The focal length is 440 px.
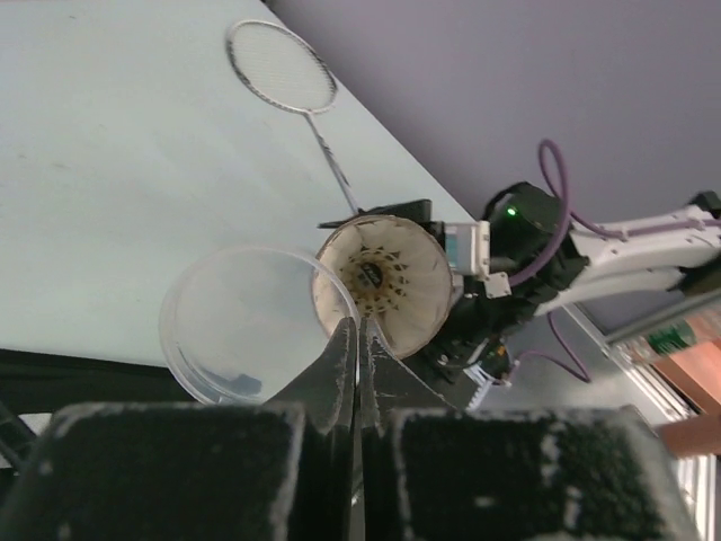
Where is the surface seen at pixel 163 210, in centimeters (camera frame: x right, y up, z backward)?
(-25.1, 8.0, -54.9)

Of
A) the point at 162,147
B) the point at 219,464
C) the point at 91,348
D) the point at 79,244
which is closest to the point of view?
the point at 219,464

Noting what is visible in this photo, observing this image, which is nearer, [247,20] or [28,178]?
[28,178]

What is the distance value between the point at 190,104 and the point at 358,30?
0.405 m

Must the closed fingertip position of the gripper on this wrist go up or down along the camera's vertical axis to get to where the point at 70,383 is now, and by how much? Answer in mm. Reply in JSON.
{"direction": "down", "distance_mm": 84}

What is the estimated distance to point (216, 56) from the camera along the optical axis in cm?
74.4

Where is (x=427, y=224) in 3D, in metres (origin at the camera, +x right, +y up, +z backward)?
(0.061, 0.047, -0.425)

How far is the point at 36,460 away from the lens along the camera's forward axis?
3.2 cm

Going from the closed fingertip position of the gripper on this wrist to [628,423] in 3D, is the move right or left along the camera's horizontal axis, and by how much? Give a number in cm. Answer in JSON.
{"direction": "right", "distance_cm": 2.3}

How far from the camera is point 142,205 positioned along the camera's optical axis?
0.539 meters

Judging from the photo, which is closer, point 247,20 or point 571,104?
point 571,104

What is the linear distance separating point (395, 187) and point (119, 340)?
0.514 m

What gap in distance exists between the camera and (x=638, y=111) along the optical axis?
0.683 m

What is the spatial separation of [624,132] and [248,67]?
2.112 ft

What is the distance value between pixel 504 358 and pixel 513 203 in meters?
0.358

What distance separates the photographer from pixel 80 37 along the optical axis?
622 mm

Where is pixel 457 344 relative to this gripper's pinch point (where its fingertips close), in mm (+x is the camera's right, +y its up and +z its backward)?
(141, -87, -505)

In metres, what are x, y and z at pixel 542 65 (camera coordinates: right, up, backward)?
(0.297, 0.347, -0.729)

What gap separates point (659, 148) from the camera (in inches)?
27.19

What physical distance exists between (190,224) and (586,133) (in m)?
0.647

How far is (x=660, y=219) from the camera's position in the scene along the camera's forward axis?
521 millimetres

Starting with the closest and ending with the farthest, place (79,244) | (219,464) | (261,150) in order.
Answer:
1. (219,464)
2. (79,244)
3. (261,150)

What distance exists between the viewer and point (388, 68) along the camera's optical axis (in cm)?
88.1

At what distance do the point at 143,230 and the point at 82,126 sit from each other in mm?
167

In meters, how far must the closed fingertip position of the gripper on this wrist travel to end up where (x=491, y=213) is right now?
0.331

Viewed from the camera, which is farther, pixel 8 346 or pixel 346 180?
pixel 346 180

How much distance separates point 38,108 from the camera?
53.7 centimetres
